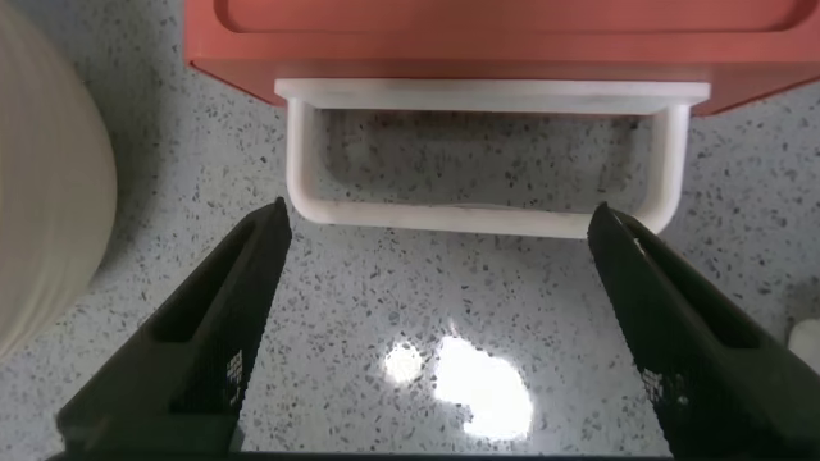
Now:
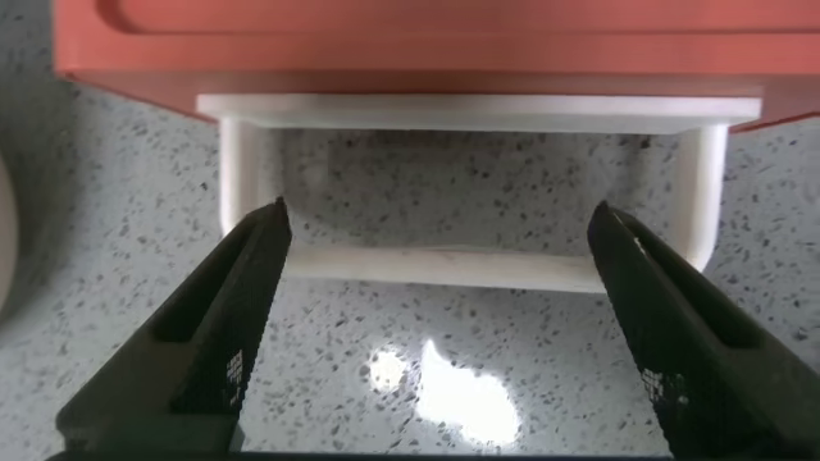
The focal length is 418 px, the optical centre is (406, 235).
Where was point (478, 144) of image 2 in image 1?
[492, 125]
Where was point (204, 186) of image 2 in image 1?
[263, 159]
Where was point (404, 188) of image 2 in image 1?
[429, 162]
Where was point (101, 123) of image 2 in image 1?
[180, 107]
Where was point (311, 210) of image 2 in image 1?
[352, 180]
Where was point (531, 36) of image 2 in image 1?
[529, 34]
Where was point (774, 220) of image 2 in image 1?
[743, 192]
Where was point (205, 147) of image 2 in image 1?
[265, 127]
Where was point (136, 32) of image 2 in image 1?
[239, 31]
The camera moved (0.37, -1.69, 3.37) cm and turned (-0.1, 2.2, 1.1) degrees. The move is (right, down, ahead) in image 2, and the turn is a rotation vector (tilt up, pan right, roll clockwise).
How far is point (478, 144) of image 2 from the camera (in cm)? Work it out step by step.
Same point in image 1: (492, 125)
Lens distortion: small
With the camera's turn undone = (492, 125) rotated by (0.1, -2.2, -1.1) degrees = (473, 124)
Shift in y = 124 - 144 = -20 px
Pixels from centre = 124 - 235 = -111 px
Depth = (focal length * move down - pixels from centre * move ahead) / shift = (418 * (-1.69) - (-111) * 3.37) / (-20) = (-706.42 - (-374.07)) / (-20) = -332.35 / (-20) = 16.6 cm
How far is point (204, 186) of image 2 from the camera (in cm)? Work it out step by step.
Same point in image 1: (263, 159)
Lens distortion: small
With the camera's turn undone = (263, 159) rotated by (0.1, -2.2, -1.1) degrees = (243, 160)
Shift in x = 243 - 204 = 39 px
Pixels from centre = 243 - 406 = -163 px
Depth = (focal length * move right - pixels from centre * move ahead) / shift = (418 * 0.37 - (-163) * 3.37) / 39 = (154.66 - (-549.31)) / 39 = 703.97 / 39 = 18.1 cm
